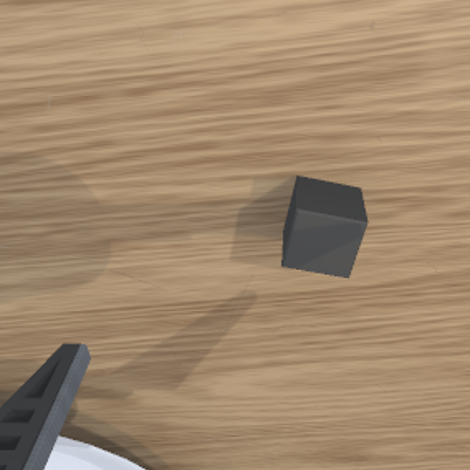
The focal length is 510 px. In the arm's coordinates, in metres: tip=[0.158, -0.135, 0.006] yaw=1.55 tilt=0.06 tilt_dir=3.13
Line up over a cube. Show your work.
Cube: pixel (323, 227)
Spot straight below the gripper: (301, 220)
Gap right in the picture ≈ 0.007 m
Gap up in the picture ≈ -0.003 m
Picture right, in the arm's axes = (cos(yaw), sin(yaw)) = (cos(1.55), sin(1.55)) = (0.021, 1.000)
Picture up, in the arm's axes = (-sin(yaw), cos(yaw)) = (-1.000, 0.021)
Move = gap right × picture right + gap up × picture up = 0.007 × (0.021, 1.000) + (-0.003) × (-1.000, 0.021) = (0.003, 0.007) m
Goal = tip + move = (0.158, -0.135) + (0.003, 0.007) = (0.161, -0.128) m
Distance to move = √(0.003² + 0.007²) = 0.008 m
Lined up to begin with (within 0.02 m)? 0.008 < 0.02, so yes
